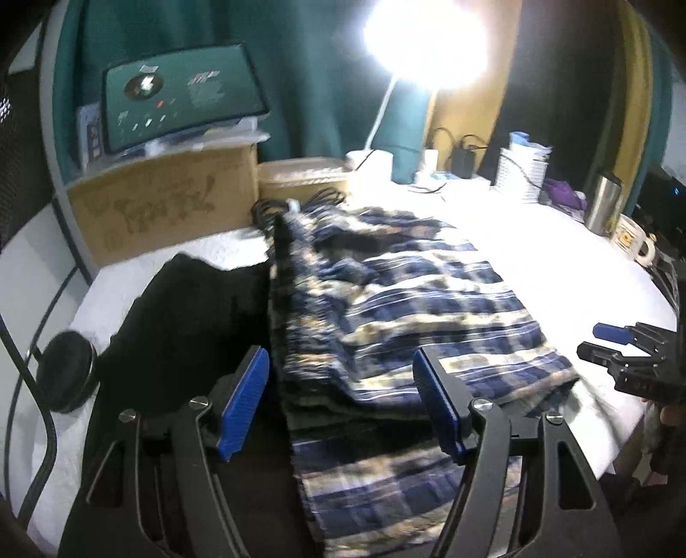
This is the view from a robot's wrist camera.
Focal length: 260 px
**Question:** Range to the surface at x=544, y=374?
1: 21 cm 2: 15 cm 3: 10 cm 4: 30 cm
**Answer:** 2

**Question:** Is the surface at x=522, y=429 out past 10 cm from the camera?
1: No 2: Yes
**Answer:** 1

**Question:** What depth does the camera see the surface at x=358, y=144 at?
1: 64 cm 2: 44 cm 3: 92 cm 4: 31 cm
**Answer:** 2

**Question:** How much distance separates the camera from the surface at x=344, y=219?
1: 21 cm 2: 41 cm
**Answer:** 1

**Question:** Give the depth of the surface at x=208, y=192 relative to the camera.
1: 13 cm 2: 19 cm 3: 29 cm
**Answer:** 3

